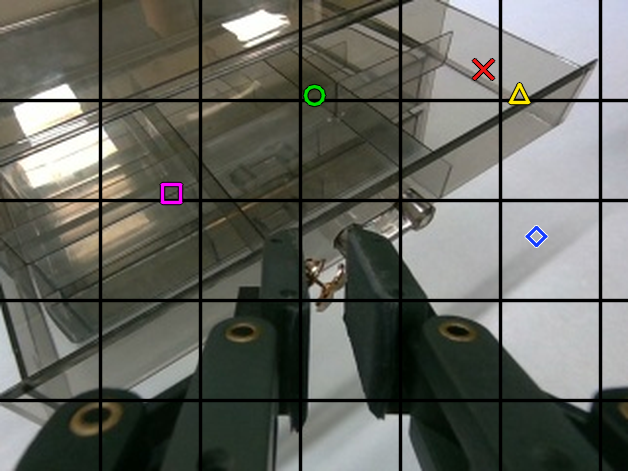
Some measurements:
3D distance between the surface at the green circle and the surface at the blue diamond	145 millimetres
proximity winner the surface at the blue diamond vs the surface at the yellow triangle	the surface at the yellow triangle
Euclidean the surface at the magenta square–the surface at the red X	161 millimetres
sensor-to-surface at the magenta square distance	187 millimetres
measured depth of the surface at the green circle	205 millimetres
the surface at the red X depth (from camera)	211 millimetres
